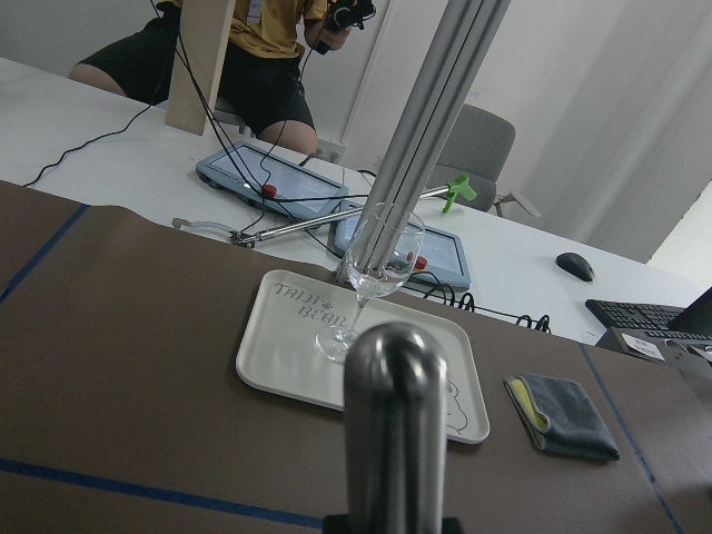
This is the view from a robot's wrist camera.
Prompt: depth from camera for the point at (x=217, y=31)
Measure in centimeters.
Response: 117.0 cm.

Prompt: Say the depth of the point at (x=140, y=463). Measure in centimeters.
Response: 44.8 cm.

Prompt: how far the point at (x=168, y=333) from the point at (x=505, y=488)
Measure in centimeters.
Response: 40.8 cm.

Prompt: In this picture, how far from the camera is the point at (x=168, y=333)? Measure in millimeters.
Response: 579 mm.

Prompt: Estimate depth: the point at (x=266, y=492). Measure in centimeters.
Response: 46.5 cm.

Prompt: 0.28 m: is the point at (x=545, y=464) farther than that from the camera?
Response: Yes.

